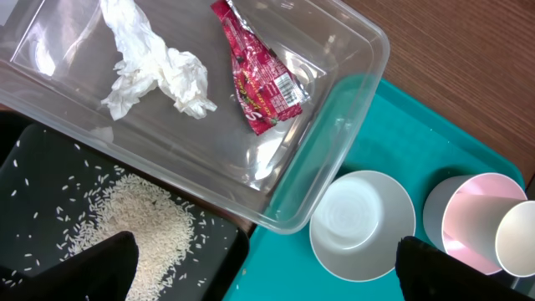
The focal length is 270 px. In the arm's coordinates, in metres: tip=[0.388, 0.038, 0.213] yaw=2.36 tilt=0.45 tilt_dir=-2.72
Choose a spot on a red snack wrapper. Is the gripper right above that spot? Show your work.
Red snack wrapper: at (270, 91)
Going straight down, the gripper lands at: (234, 173)
Offset right in the picture: about 0.035 m
Offset up in the picture: about 0.088 m
Picture right, in the arm's axes = (cos(yaw), sin(yaw)) = (cos(2.36), sin(2.36)) = (-0.710, 0.704)
Picture up, in the arm's axes = (-sin(yaw), cos(yaw)) = (-0.704, -0.710)
Move = offset right * picture right + offset up * picture up = 0.035 * (-0.710, 0.704) + 0.088 * (-0.704, -0.710) = (-0.087, -0.038) m
New position = tip + move = (0.388, 0.038) + (-0.087, -0.038) = (0.301, 0.000) m
Length of the move = sqrt((-0.087)^2 + (-0.038)^2) = 0.095 m
Lined up (within 0.02 m)? 0.095 >= 0.02, so no
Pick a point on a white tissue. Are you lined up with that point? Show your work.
White tissue: at (155, 66)
Going straight down, the gripper lands at: (234, 173)
Offset right in the picture: about -0.073 m
Offset up in the picture: about 0.102 m
Picture right, in the arm's axes = (cos(yaw), sin(yaw)) = (cos(2.36), sin(2.36)) = (-0.710, 0.704)
Picture up, in the arm's axes = (-sin(yaw), cos(yaw)) = (-0.704, -0.710)
Move = offset right * picture right + offset up * picture up = -0.073 * (-0.710, 0.704) + 0.102 * (-0.704, -0.710) = (-0.020, -0.124) m
New position = tip + move = (0.388, 0.038) + (-0.020, -0.124) = (0.368, -0.086) m
Length of the move = sqrt((-0.020)^2 + (-0.124)^2) = 0.126 m
Lined up (within 0.02 m)? 0.126 >= 0.02, so no
